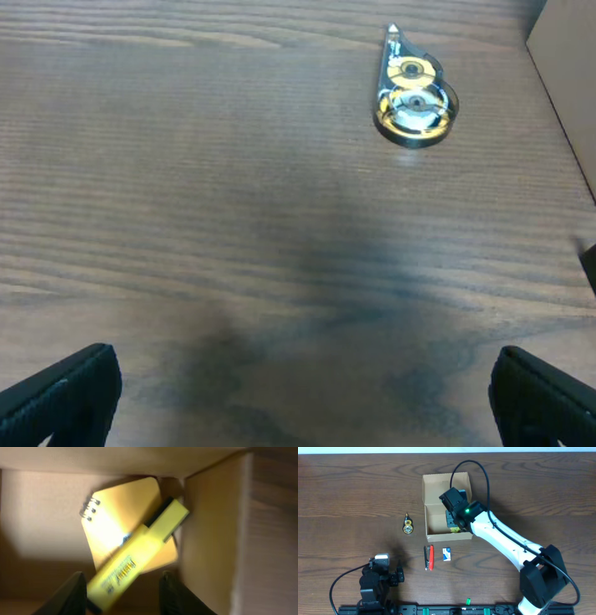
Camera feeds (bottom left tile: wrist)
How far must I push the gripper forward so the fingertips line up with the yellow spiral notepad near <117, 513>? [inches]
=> 3.7 inches
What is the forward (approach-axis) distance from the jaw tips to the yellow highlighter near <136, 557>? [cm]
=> 6.6 centimetres
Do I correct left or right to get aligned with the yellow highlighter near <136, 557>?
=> right
